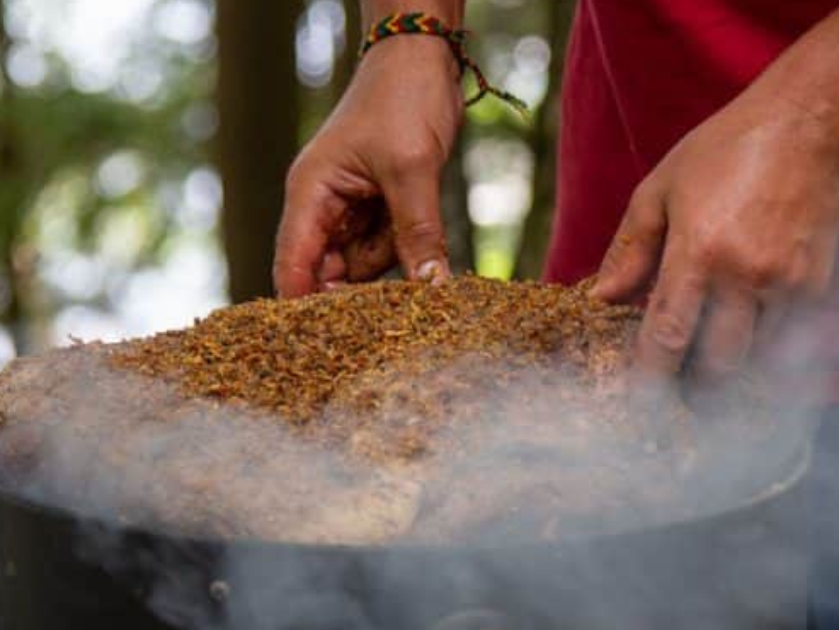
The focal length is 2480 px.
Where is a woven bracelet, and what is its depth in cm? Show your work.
Location: (448, 38)
Edges: (385, 16), (526, 101)
Apparent span = √((526 - 385)² + (101 - 16)²) = 165 px
True span ≈ 9.5 cm
Depth = focal length · true span / apparent span = 2480 · 9.5 / 165 = 142.8 cm
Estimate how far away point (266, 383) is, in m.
1.184
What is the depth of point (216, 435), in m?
1.136
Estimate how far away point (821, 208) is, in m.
1.137
